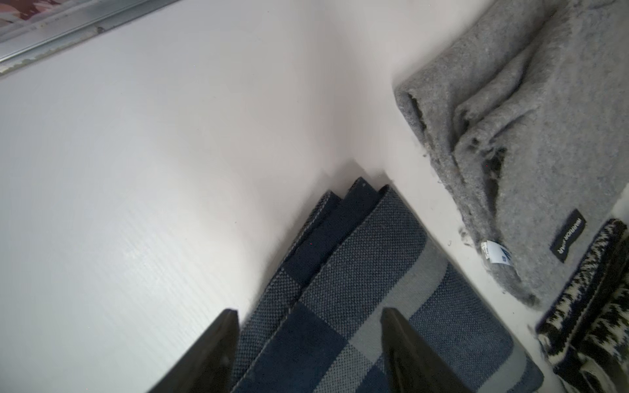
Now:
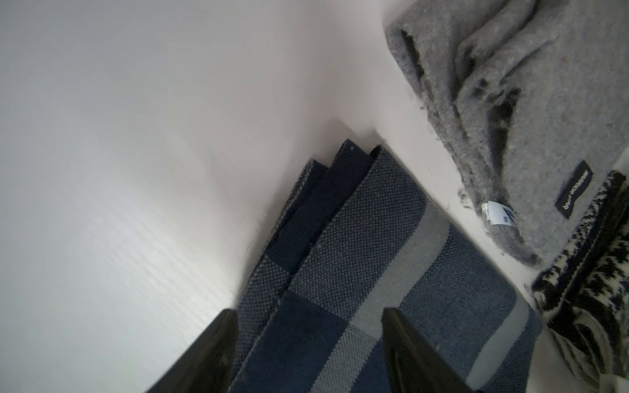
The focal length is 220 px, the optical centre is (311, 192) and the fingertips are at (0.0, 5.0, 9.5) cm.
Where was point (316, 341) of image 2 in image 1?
[318, 354]
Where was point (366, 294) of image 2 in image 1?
[366, 316]
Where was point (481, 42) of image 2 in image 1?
[473, 107]
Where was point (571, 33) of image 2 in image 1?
[557, 99]
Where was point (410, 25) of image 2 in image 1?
[415, 90]
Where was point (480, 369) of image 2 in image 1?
out of view
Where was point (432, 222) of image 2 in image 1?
[431, 258]
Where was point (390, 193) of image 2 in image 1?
[394, 226]
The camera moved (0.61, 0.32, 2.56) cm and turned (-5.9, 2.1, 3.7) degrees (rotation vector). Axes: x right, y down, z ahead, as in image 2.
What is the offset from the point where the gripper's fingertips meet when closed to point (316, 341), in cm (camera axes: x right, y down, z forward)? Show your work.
Same point in image 1: (318, 354)
Lens distortion: small, but non-square pixels can throw off triangulation
Depth by eye: about 15.0 cm
Right of the camera: about 0.4 cm
Down from the camera: about 9.6 cm
Offset = (right, down, depth) - fingertips = (0.4, 9.6, 15.0) - (0.0, 5.0, 9.5) = (0.4, 4.6, 5.5) cm
Would closing now pinch that exact spot? no
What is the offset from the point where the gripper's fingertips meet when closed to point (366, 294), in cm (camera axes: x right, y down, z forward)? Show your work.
Same point in image 1: (366, 316)
Lens distortion: small
Corrected for the turn = (366, 316) rotated by (5.9, -2.1, -3.7) degrees = (362, 284)
Parallax in y = 284 - 294 = -10 px
Pixels from centre = 284 - 192 = 92 px
Depth = (focal length * move down - pixels from centre * move ahead) / parallax = (220 * 0.32 - 92 * 2.56) / (-10) = (70.4 - 235.52) / (-10) = -165.12 / (-10) = 16.5 cm
Right of the camera: about 4.2 cm
Down from the camera: about 7.2 cm
Offset = (right, down, depth) - fingertips = (4.2, 7.2, 16.5) - (0.0, 5.0, 9.5) = (4.2, 2.2, 7.0) cm
Would closing now pinch that exact spot? no
